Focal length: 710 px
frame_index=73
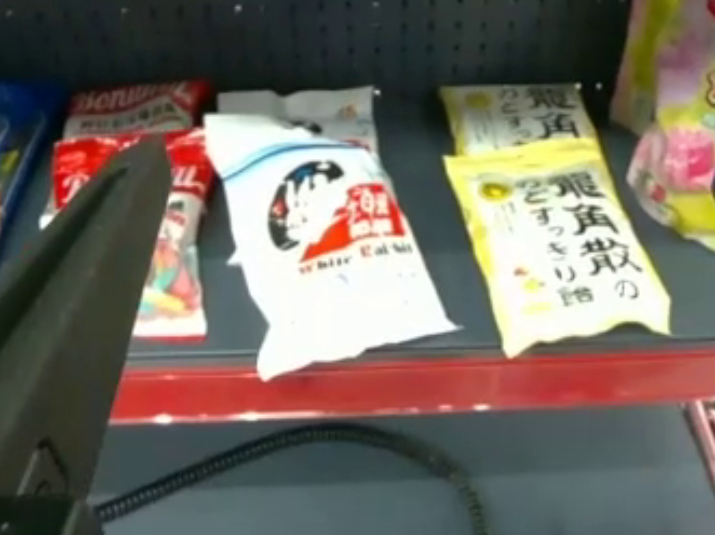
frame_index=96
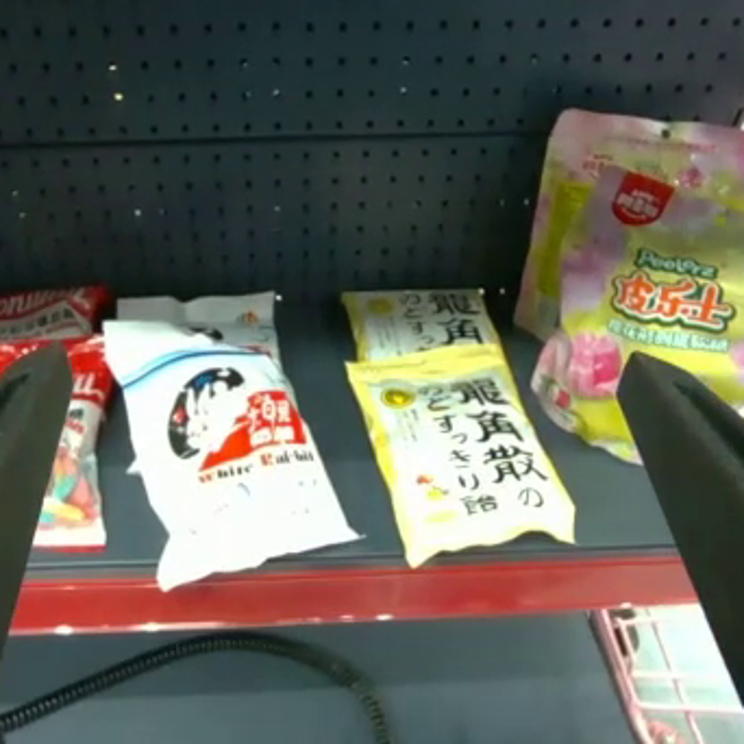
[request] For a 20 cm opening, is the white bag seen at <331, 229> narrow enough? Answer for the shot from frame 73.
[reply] Yep
